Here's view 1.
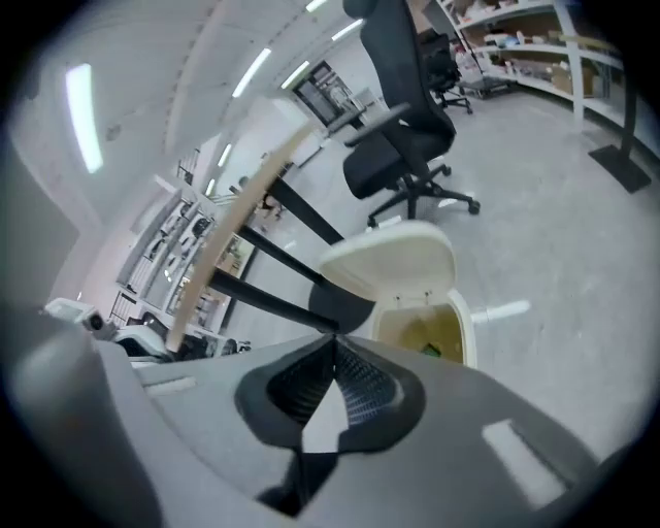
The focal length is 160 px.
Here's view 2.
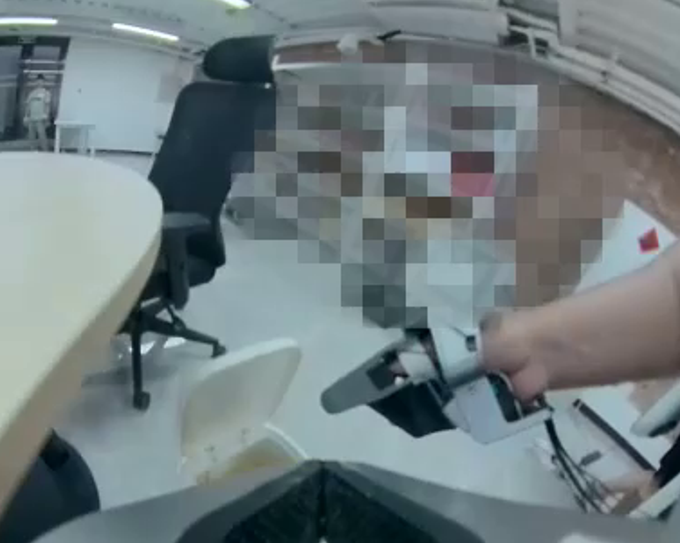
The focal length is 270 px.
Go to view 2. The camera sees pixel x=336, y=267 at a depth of 246.1 cm.
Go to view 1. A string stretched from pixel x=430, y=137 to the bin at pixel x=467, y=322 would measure 61.2 cm.
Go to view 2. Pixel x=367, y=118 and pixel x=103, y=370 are 288.1 cm apart.
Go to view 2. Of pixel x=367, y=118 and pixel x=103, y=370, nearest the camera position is pixel x=103, y=370.
